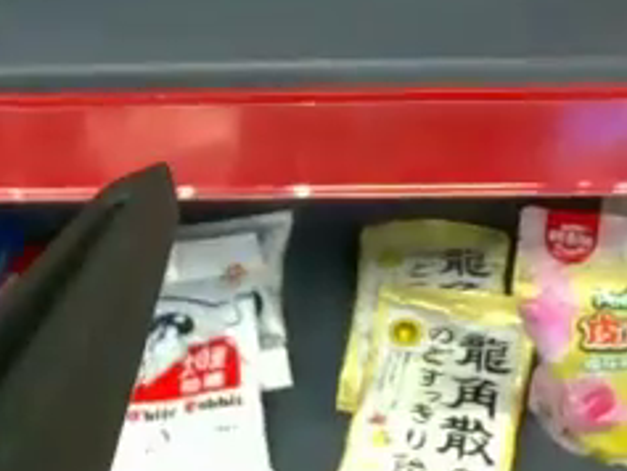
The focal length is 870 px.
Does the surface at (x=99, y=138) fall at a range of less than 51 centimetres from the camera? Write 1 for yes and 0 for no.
1
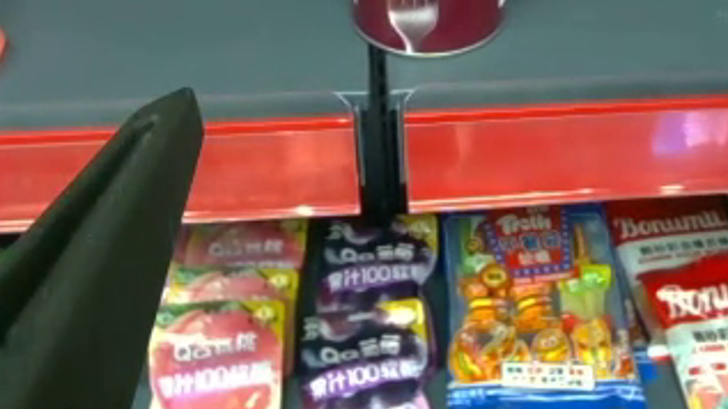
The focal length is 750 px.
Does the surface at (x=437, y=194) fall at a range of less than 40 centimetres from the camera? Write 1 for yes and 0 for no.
1
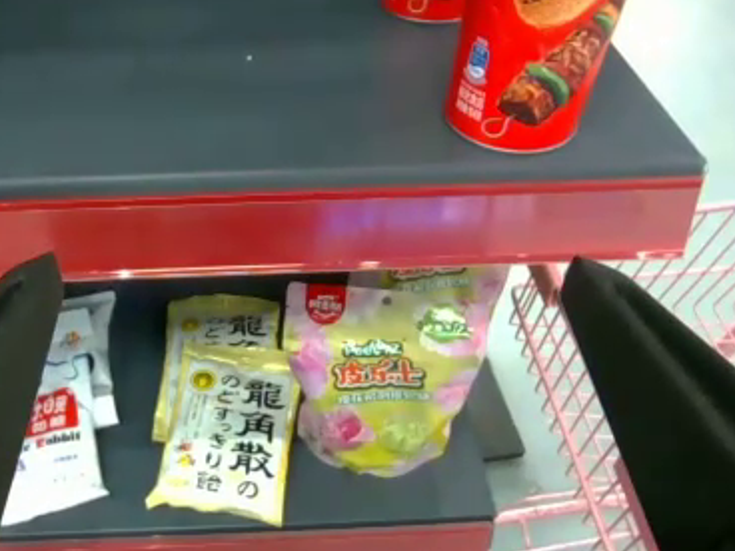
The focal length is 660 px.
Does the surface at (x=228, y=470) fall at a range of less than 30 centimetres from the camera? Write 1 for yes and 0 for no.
0
